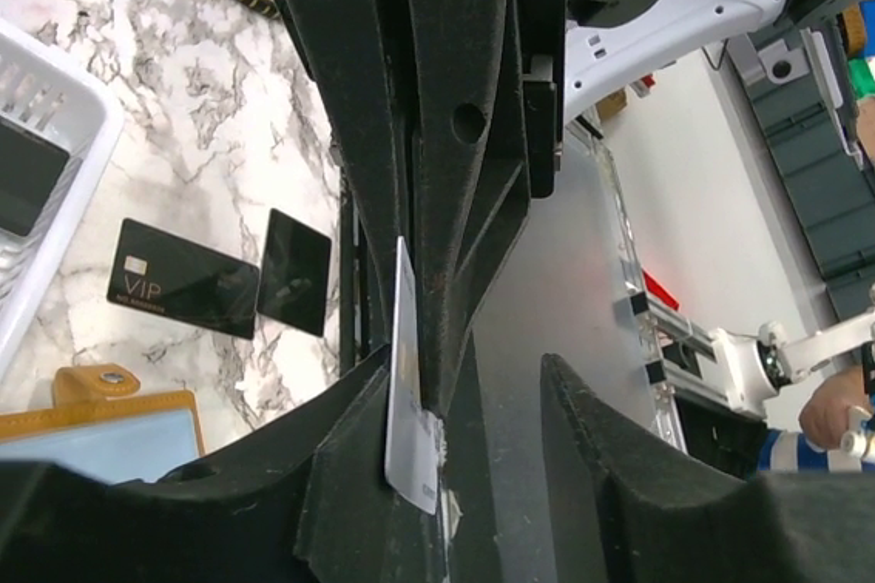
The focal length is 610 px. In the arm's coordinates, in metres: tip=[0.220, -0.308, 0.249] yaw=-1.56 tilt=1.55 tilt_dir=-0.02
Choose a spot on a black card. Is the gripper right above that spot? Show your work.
Black card: pixel (167, 276)
Where the gripper would land: (423, 389)
Error right in the image ≈ -0.014 m
Error up in the image ≈ 0.142 m
Image right, in the arm's axes = (cos(yaw), sin(yaw)) = (cos(-1.56), sin(-1.56)) = (0.011, -1.000)
Image up, in the arm's axes = (-sin(yaw), cos(yaw)) = (1.000, 0.011)
Move = error right × image right + error up × image up = -0.014 × (0.011, -1.000) + 0.142 × (1.000, 0.011) = (0.142, 0.016) m
Target = tip + move = (0.220, -0.308) + (0.142, 0.016) = (0.362, -0.292) m
Length of the move = √(0.142² + 0.016²) = 0.143 m
Lined up (within 0.02 m)? 0.143 ≥ 0.02, so no
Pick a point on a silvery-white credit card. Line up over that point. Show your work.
Silvery-white credit card: pixel (414, 446)
Where the gripper would land: (423, 389)
Error right in the image ≈ 0.002 m
Error up in the image ≈ -0.014 m
Image right, in the arm's axes = (cos(yaw), sin(yaw)) = (cos(-1.56), sin(-1.56)) = (0.011, -1.000)
Image up, in the arm's axes = (-sin(yaw), cos(yaw)) = (1.000, 0.011)
Move = error right × image right + error up × image up = 0.002 × (0.011, -1.000) + (-0.014) × (1.000, 0.011) = (-0.014, -0.002) m
Target = tip + move = (0.220, -0.308) + (-0.014, -0.002) = (0.206, -0.310) m
Length of the move = √((-0.014)² + (-0.002)²) = 0.014 m
Lined up already (within 0.02 m)? 0.014 < 0.02, so yes
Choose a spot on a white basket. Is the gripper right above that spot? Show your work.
White basket: pixel (47, 93)
Where the gripper would land: (423, 389)
Error right in the image ≈ -0.108 m
Error up in the image ≈ 0.191 m
Image right, in the arm's axes = (cos(yaw), sin(yaw)) = (cos(-1.56), sin(-1.56)) = (0.011, -1.000)
Image up, in the arm's axes = (-sin(yaw), cos(yaw)) = (1.000, 0.011)
Move = error right × image right + error up × image up = -0.108 × (0.011, -1.000) + 0.191 × (1.000, 0.011) = (0.190, 0.110) m
Target = tip + move = (0.220, -0.308) + (0.190, 0.110) = (0.410, -0.198) m
Length of the move = √(0.190² + 0.110²) = 0.220 m
Lined up (within 0.02 m)? 0.220 ≥ 0.02, so no
